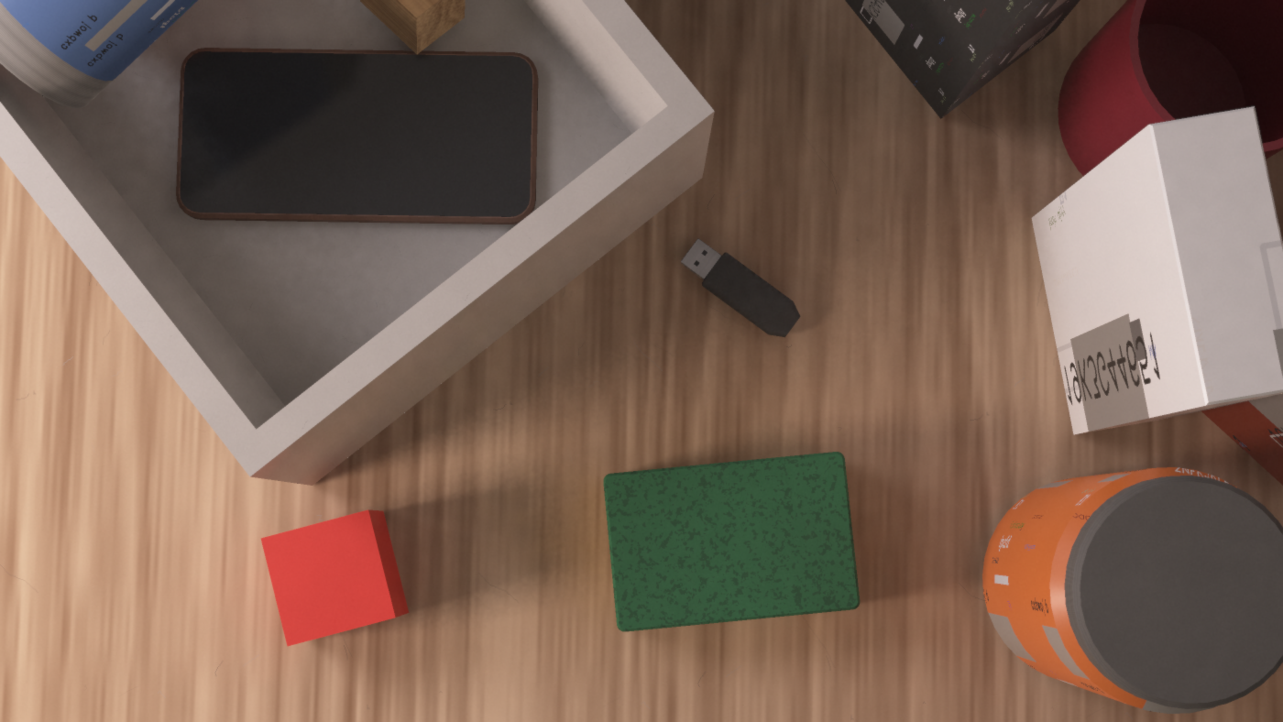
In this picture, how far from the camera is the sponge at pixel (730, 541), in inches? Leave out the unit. 27.8
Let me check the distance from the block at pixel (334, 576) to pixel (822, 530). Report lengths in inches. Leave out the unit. 7.3
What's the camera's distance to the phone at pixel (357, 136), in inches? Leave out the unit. 29.3
